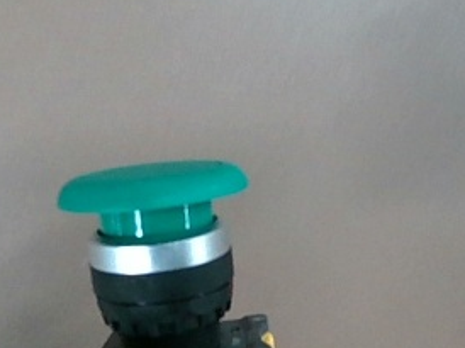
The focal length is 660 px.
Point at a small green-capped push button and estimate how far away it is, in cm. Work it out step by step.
Location: (145, 202)
Endpoints: (74, 212), (233, 194)
Span in the image = sqrt((233 - 74)^2 + (212 - 194)^2) = 160 px
Real span: about 3.2 cm
Depth = focal length * real span / span in the image = 660 * 3.2 / 160 = 13.2 cm
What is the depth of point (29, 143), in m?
0.29
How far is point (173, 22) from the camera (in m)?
0.29
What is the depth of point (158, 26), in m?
0.29
